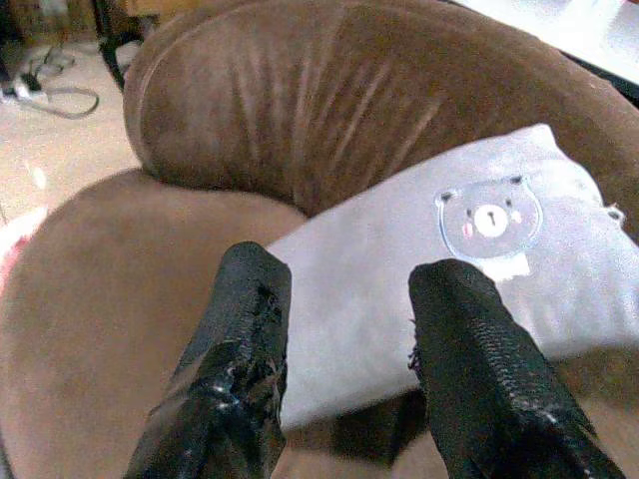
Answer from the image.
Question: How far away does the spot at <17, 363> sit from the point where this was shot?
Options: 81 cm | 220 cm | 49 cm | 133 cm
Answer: 49 cm

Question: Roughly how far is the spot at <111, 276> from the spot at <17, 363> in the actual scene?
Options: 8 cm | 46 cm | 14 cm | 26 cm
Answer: 14 cm

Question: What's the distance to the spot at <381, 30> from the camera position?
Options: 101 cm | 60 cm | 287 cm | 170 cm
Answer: 60 cm

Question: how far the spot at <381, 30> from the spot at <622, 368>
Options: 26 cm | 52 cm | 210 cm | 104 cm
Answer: 52 cm

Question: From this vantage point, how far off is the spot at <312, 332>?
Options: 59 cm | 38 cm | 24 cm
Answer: 38 cm

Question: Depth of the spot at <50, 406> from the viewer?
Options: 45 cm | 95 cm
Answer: 45 cm

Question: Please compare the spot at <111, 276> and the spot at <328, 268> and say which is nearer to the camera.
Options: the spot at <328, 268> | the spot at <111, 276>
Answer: the spot at <328, 268>

